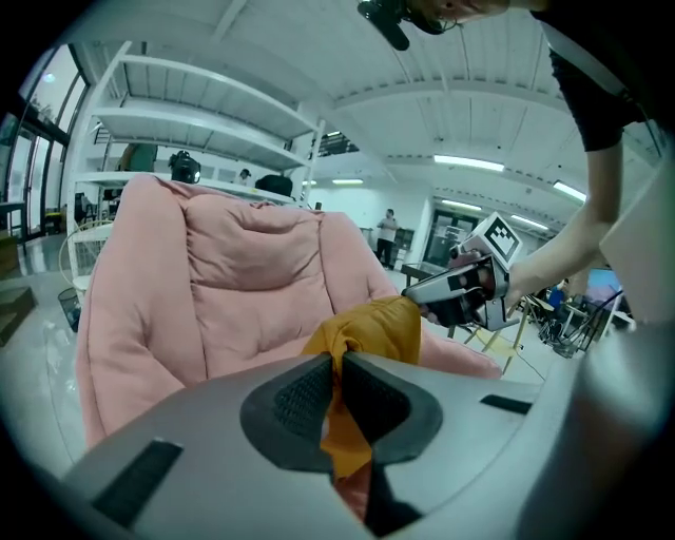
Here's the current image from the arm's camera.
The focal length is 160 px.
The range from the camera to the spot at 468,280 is 18.3 cm.
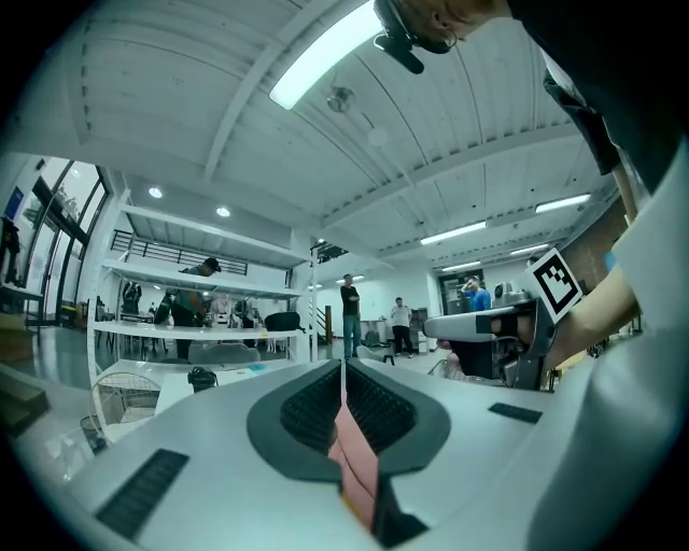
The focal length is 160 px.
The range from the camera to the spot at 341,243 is 331.4 cm.
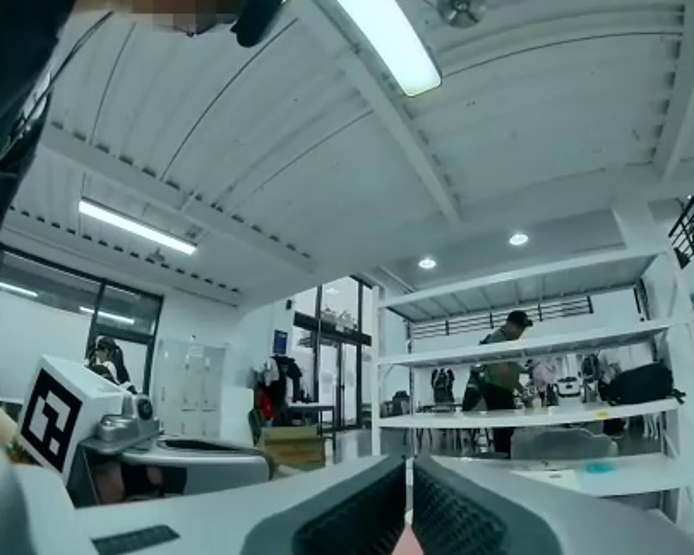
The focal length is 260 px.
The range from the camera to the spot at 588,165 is 158.8 cm.
